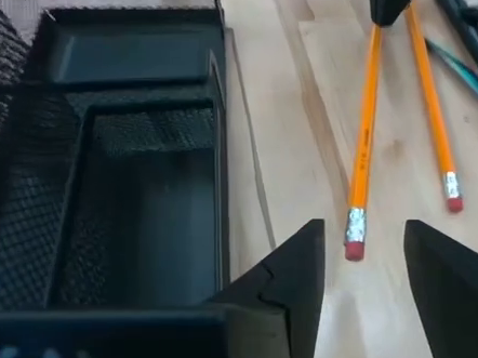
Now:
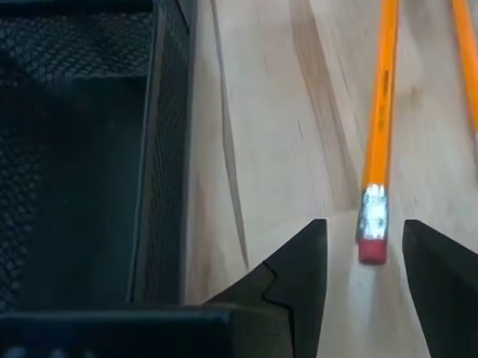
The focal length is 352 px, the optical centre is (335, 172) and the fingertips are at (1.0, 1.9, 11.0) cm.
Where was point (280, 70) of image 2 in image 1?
[295, 130]
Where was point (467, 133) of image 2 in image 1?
[437, 176]
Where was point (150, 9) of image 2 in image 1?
[211, 107]
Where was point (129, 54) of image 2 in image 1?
[183, 135]
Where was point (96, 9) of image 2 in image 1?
[169, 108]
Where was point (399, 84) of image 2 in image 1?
[384, 138]
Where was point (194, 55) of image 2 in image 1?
[227, 124]
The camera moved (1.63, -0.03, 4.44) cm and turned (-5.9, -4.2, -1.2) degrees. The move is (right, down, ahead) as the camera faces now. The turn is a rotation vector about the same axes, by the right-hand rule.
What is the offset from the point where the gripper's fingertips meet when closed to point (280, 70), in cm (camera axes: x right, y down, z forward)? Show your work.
Match in image 1: (295, 130)
Lens distortion: small
With the camera's turn undone = (295, 130) rotated by (5.9, 4.2, 1.2) degrees = (322, 92)
Shift in x = 322 − 280 = 42 px
Pixels from centre = 322 − 335 = -13 px
Depth = (focal length × move right − pixels from centre × move ahead) / shift = (352 × 1.63 − (-13) × 4.44) / 42 = (573.76 − (-57.72)) / 42 = 631.48 / 42 = 15.0 cm
Right of the camera = (x − centre x) × depth / focal length = (280 − 335) × 15.0 / 352 = -2.3 cm
Down from the camera = (y − centre y) × depth / focal length = (70 − 172) × 15.0 / 352 = -4.3 cm
Offset = (right, down, depth) − fingertips = (-2.3, -4.3, 15.0) − (1.0, 1.9, 11.0) = (-3.3, -6.2, 4.0) cm
Would the fingertips close on that exact spot? no
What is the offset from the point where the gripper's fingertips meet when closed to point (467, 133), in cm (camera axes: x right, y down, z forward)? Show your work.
Match in image 1: (437, 176)
Lens distortion: small
With the camera's turn undone = (437, 176) rotated by (5.9, 4.2, 1.2) degrees = (466, 142)
Shift in y = 142 − 133 = 9 px, too small to triangulate
Estimated depth ≈ 14.5 cm
Right of the camera = (x − centre x) × depth / focal length = (467 − 335) × 14.5 / 352 = 5.4 cm
Down from the camera = (y − centre y) × depth / focal length = (133 − 172) × 14.5 / 352 = -1.6 cm
Offset = (right, down, depth) − fingertips = (5.4, -1.6, 14.5) − (1.0, 1.9, 11.0) = (4.4, -3.5, 3.5) cm
Would the fingertips close on that exact spot? no
